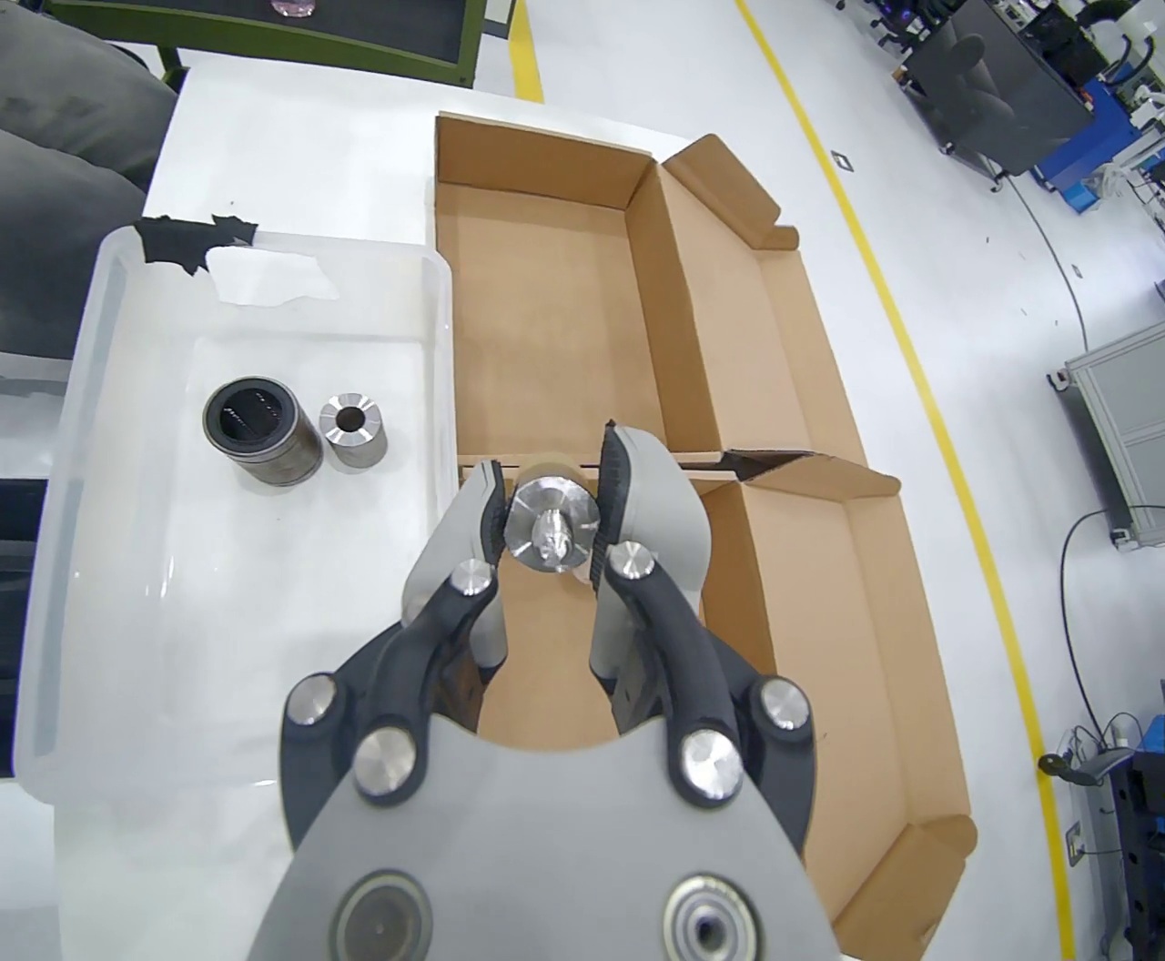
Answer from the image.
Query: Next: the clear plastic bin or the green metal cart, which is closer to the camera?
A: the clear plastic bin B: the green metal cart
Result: A: the clear plastic bin
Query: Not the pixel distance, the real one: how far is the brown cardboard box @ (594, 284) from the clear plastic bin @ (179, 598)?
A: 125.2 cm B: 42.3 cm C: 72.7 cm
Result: B: 42.3 cm
